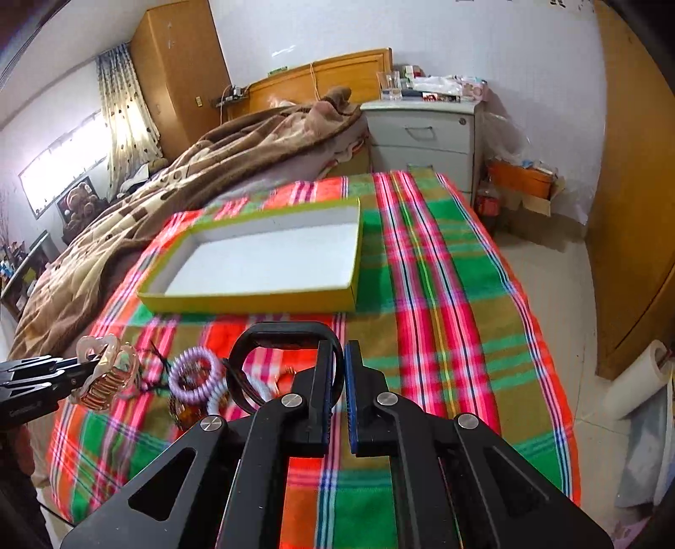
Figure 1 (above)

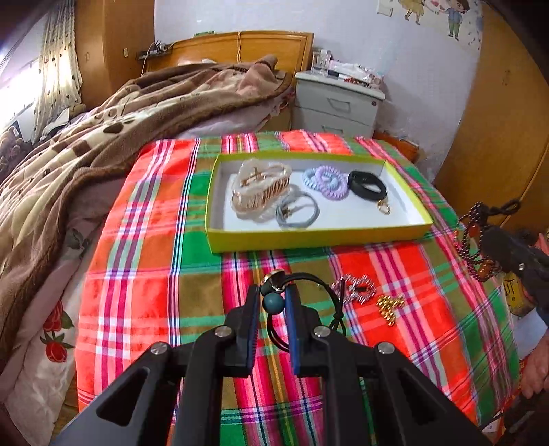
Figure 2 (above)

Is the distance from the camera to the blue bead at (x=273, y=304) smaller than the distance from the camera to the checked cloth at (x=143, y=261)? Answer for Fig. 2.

yes

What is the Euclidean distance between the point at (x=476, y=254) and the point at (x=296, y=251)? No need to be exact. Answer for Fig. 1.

That's roughly 8 in.

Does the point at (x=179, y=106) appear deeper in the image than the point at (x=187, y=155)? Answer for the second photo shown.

yes

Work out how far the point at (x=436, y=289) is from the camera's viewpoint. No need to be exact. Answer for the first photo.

9 in or so.

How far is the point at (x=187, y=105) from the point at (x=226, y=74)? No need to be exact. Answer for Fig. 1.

The distance is about 17 in.

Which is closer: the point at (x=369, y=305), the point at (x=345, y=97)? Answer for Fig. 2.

It's the point at (x=369, y=305).

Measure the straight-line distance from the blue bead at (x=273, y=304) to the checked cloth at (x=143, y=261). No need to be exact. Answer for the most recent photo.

~6 in

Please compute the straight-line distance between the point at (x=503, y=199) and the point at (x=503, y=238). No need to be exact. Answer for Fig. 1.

approx 7 in

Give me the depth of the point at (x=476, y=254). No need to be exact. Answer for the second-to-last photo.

About 9 in.

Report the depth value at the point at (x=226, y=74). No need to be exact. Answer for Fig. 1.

The camera is 59 in from the point at (x=226, y=74).

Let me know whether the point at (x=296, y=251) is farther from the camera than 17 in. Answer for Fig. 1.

no

